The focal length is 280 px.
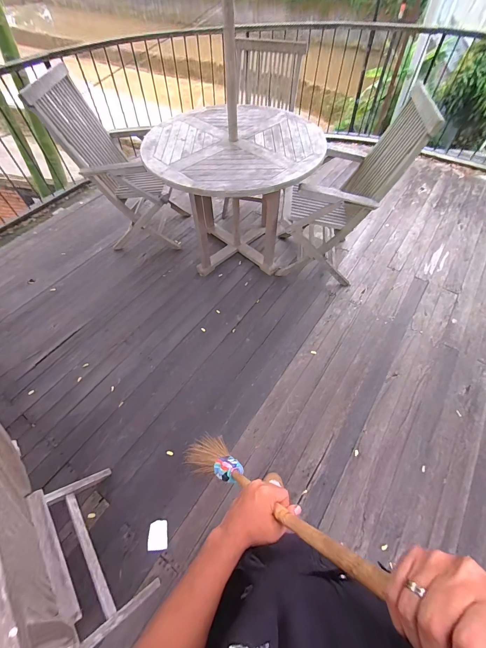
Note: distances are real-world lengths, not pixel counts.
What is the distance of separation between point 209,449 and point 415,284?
5.997 feet

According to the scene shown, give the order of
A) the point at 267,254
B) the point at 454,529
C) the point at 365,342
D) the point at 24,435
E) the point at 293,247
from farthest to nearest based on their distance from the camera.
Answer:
1. the point at 293,247
2. the point at 267,254
3. the point at 365,342
4. the point at 24,435
5. the point at 454,529

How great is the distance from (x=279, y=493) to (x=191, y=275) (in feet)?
5.714

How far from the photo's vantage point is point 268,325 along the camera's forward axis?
69.62 inches

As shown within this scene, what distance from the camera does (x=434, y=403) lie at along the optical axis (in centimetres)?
151.8

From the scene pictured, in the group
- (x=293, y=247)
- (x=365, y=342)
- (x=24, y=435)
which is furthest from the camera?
(x=293, y=247)

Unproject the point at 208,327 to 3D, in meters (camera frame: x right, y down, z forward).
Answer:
(-0.220, 0.023, 1.781)

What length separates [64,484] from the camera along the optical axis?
1270mm

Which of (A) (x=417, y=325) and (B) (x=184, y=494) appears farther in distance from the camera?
(A) (x=417, y=325)

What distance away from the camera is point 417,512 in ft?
4.052

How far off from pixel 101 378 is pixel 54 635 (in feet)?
3.760

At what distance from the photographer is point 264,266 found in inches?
79.58

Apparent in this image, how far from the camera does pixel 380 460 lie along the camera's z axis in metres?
1.349

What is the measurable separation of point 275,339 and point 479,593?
1533 millimetres

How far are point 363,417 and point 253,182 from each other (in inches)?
50.75

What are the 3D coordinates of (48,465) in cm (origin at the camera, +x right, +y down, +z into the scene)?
(-90.2, 65.5, 129.7)

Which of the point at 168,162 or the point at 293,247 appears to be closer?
the point at 168,162

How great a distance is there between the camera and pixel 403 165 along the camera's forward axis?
52.07 inches

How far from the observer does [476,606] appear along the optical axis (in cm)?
19.2

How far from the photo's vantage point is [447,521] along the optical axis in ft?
4.017

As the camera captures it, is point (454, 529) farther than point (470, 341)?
No

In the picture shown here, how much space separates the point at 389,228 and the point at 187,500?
7.897 feet

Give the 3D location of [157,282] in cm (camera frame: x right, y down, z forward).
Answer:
(-62.9, -30.3, 204.6)
